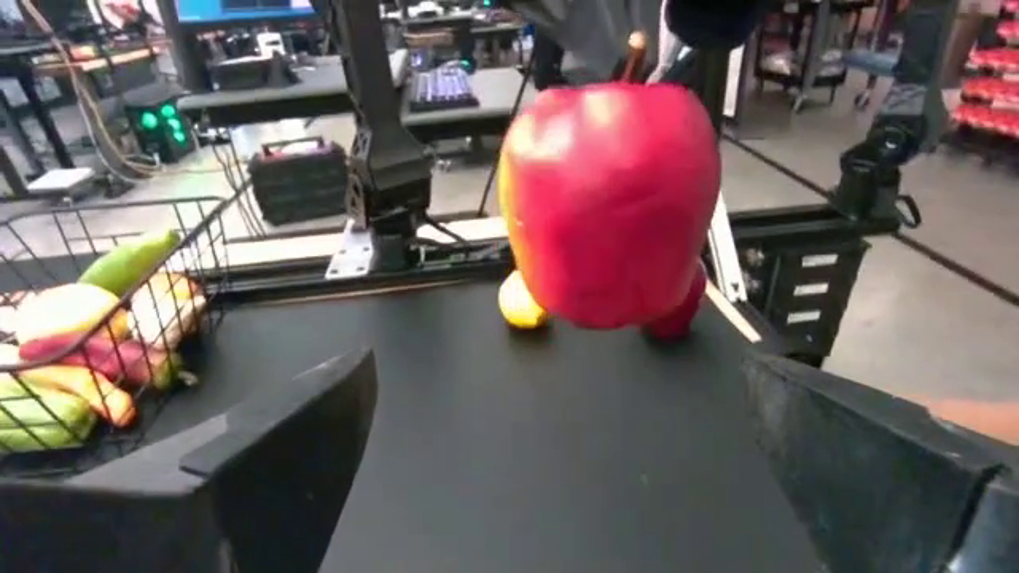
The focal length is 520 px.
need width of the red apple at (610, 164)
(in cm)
6.9 cm
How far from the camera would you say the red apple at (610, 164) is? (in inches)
5.9 in, roughly.
